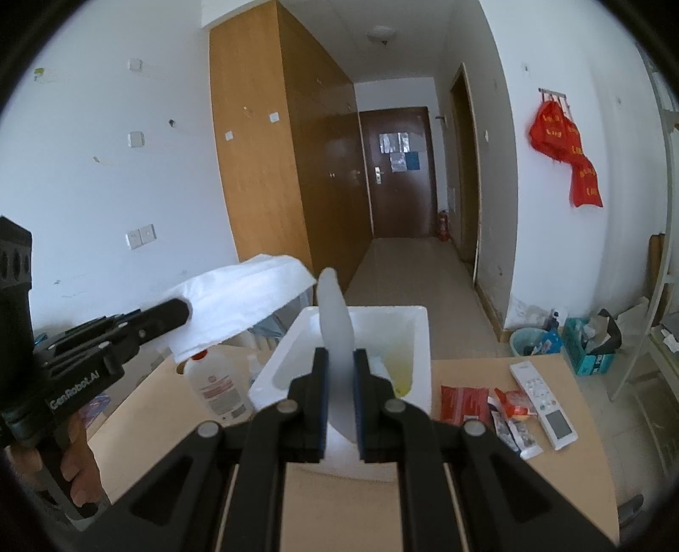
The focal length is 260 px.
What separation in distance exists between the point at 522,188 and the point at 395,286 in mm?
1556

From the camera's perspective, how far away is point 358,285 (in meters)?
2.56

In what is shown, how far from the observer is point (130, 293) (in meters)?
0.97

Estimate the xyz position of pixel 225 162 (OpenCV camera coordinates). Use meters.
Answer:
(-0.786, -0.865, 1.512)

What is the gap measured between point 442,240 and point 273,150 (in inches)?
113.74

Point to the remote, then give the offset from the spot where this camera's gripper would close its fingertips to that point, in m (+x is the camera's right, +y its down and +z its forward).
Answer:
[542, 407], offset (0.306, 0.143, 0.145)

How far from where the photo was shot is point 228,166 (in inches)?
59.86

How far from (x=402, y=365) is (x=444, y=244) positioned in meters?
3.42

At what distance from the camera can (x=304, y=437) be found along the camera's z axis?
69 millimetres

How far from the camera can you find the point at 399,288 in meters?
2.41

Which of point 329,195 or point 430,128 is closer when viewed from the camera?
point 329,195

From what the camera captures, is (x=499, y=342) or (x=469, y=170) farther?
(x=469, y=170)

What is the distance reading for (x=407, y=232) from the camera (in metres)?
3.85

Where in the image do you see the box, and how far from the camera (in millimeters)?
[293,365], 294 millimeters

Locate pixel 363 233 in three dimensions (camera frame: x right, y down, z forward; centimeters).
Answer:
(30.5, -71.4, 331.4)

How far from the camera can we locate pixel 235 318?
0.16 metres

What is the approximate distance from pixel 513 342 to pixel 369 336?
4.517ft

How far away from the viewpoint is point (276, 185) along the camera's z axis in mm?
1514
